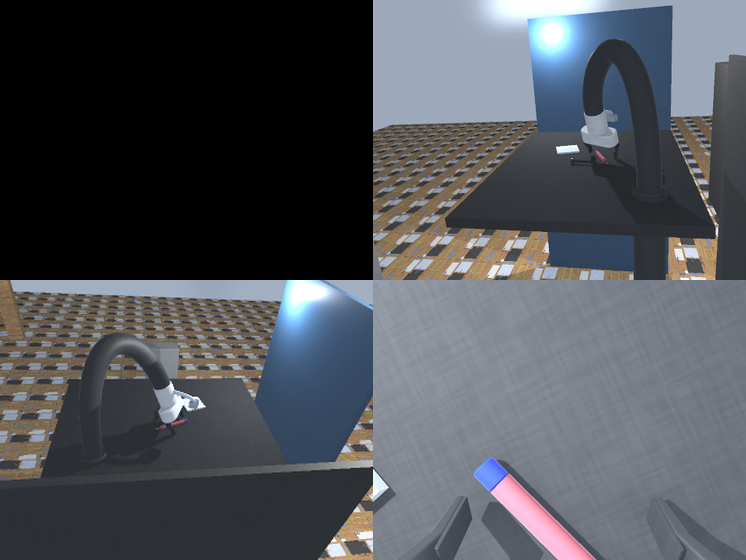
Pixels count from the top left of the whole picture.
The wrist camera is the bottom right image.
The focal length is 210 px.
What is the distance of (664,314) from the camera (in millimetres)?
115

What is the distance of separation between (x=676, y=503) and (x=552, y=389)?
98 millimetres

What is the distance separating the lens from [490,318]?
0.400 ft

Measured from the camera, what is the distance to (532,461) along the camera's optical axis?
0.406 ft

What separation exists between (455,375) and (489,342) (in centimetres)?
2.9

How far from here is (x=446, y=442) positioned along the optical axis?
12.7 cm

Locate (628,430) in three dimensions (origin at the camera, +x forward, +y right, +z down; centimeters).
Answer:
(11.9, 4.0, 0.6)

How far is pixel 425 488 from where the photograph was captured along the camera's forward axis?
5.08 inches

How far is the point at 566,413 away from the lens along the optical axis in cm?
12.1

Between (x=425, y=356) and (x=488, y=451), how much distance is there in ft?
0.227

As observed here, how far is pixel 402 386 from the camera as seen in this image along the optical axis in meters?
0.127

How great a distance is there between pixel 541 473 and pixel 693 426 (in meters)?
0.092

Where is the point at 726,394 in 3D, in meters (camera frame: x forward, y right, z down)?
(0.115, 0.092, -0.014)

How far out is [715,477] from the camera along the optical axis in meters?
0.117
